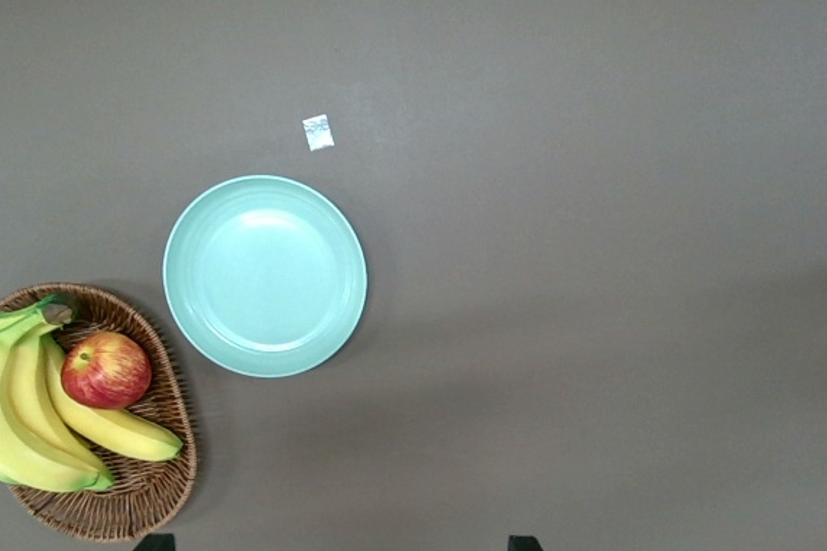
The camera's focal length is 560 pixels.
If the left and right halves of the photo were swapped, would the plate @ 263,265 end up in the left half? No.
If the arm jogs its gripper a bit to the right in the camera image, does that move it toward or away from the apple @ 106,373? Away from.
